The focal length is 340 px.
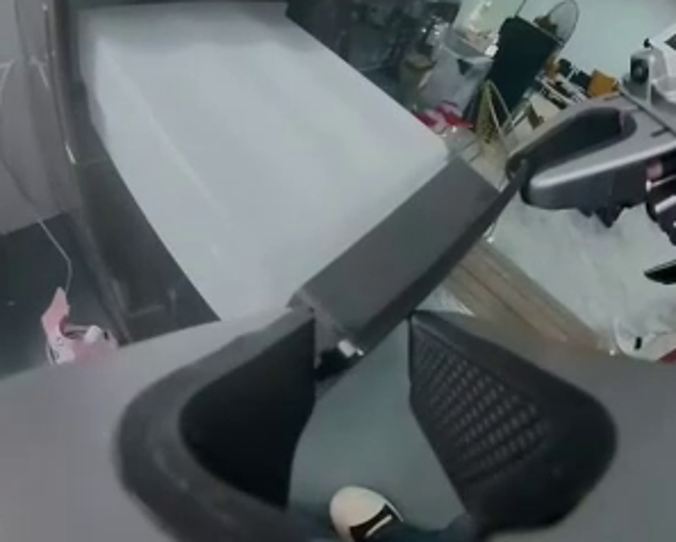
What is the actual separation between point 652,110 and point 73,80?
39.5cm

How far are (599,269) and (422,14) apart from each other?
2474mm

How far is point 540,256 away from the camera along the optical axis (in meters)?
1.969

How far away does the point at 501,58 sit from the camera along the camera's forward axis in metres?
2.137

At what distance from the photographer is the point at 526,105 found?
2526mm

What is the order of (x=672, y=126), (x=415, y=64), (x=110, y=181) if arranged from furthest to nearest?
(x=415, y=64), (x=110, y=181), (x=672, y=126)

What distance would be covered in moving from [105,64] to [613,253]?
309.3cm

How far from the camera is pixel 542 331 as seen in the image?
5.248 ft

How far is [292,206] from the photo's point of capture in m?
0.141

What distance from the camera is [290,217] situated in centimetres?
13.9

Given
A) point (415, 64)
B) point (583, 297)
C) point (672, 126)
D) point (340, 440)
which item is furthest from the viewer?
point (583, 297)

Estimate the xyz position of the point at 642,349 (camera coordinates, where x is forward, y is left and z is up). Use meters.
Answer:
(1.869, -1.934, -0.669)

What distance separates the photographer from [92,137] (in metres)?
0.209

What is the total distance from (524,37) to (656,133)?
2.748 m

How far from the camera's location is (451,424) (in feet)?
0.313

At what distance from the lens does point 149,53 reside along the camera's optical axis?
6.20 inches

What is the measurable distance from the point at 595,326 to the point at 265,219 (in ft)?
7.513

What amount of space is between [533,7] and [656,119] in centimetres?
526.3

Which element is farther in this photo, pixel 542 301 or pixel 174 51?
pixel 542 301

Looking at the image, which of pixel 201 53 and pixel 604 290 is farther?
pixel 604 290

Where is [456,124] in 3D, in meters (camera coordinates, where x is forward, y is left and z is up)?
(1.368, -0.535, 0.632)

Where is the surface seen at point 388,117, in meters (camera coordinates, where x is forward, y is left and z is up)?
(0.195, -0.031, 0.094)
